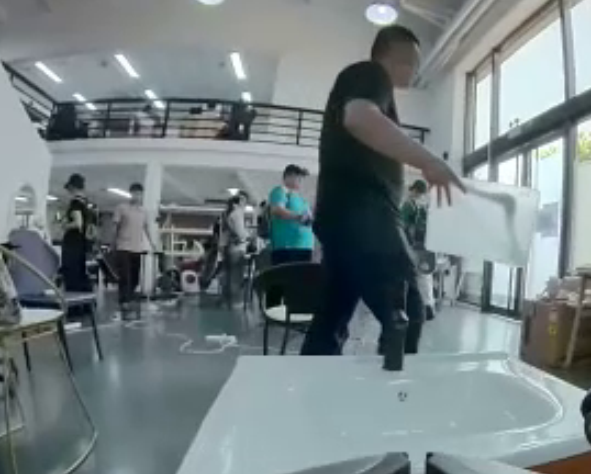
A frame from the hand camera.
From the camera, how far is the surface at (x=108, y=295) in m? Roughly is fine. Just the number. 4.6
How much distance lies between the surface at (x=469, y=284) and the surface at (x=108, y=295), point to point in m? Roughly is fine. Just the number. 5.3
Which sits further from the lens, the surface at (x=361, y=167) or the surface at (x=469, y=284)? surface at (x=469, y=284)
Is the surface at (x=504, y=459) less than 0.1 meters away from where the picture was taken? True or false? False.
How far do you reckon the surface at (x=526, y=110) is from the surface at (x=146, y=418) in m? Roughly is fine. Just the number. 5.1
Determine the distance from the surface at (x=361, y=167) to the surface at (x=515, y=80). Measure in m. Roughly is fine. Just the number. 4.6
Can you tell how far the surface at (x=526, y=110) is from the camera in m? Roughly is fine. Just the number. 3.7
